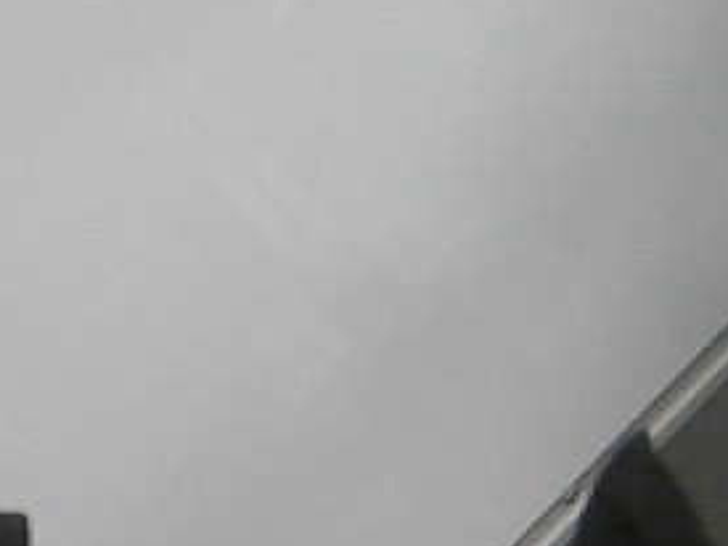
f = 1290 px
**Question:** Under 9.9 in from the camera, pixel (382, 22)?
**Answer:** no

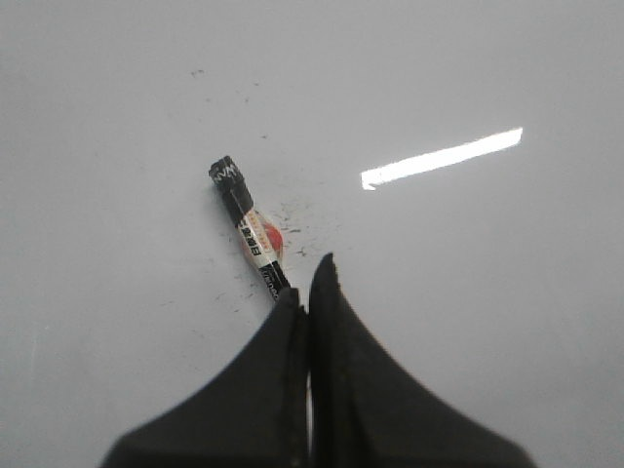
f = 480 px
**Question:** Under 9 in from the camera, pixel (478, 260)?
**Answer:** no

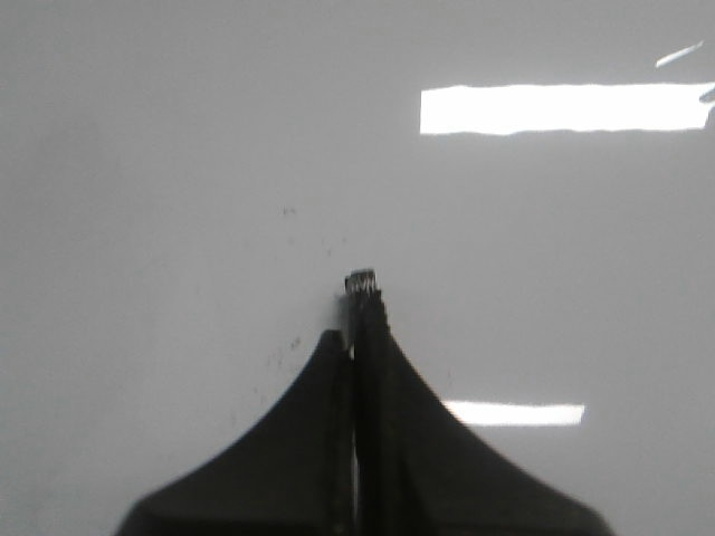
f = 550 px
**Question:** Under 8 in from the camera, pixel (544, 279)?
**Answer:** no

